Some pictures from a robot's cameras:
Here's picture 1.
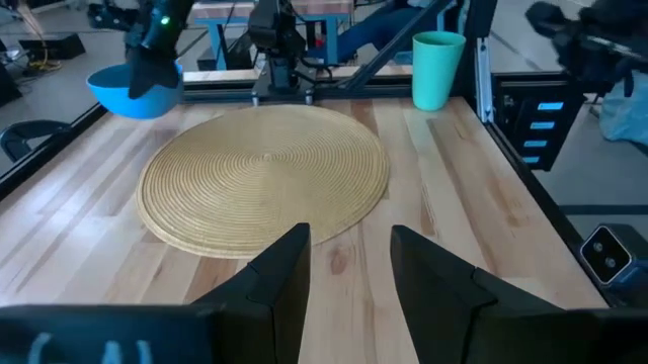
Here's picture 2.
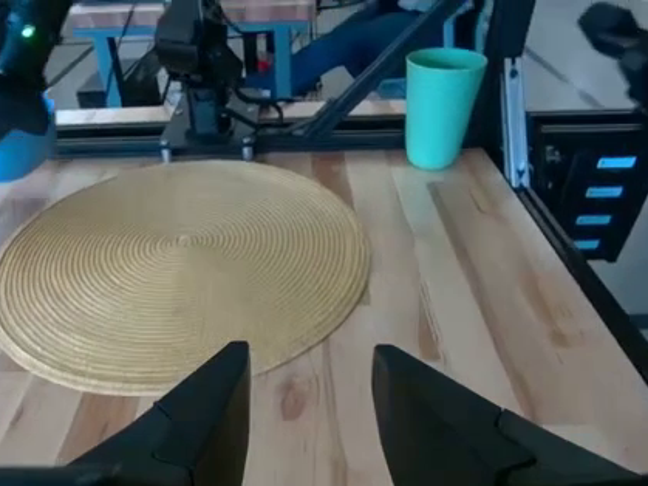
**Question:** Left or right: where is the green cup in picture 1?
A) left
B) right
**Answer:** B

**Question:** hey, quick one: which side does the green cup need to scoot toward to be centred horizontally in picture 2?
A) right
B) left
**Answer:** B

